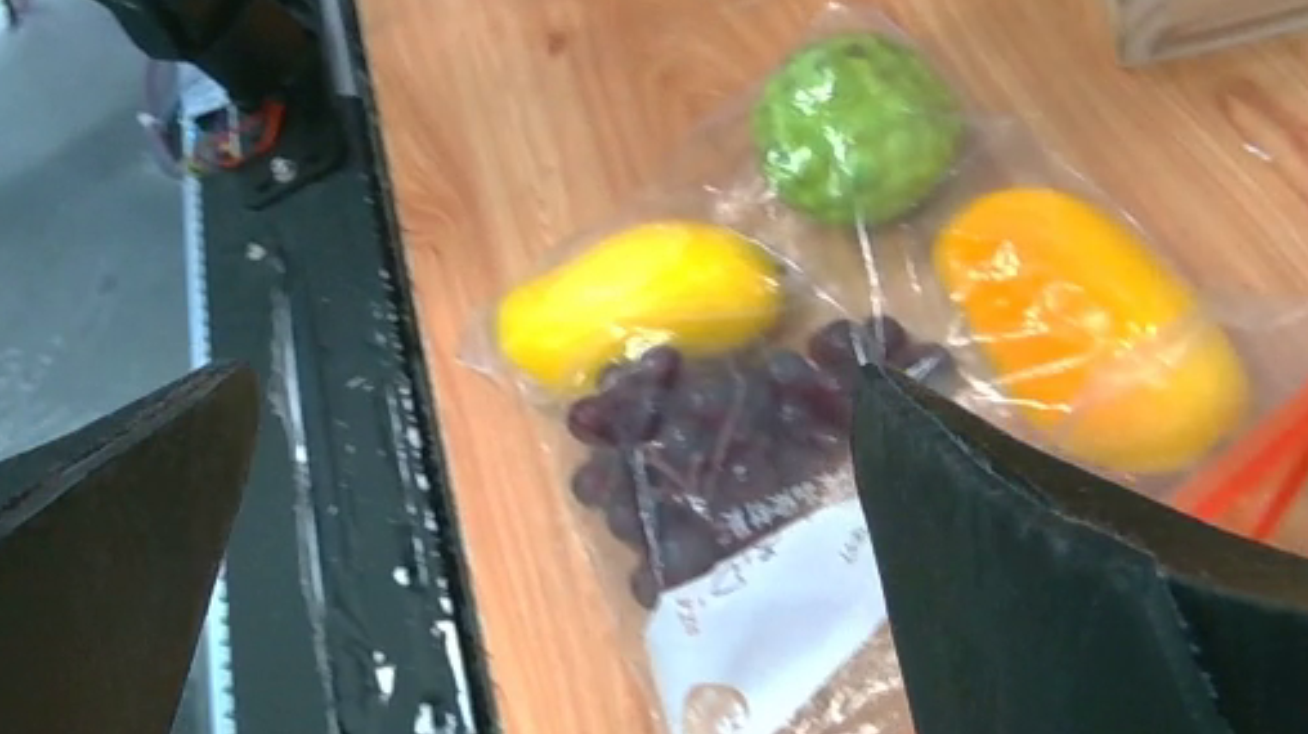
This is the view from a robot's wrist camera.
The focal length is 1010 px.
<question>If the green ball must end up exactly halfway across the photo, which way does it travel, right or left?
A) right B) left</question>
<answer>B) left</answer>
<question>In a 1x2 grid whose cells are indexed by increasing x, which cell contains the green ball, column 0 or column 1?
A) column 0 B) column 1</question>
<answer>B) column 1</answer>
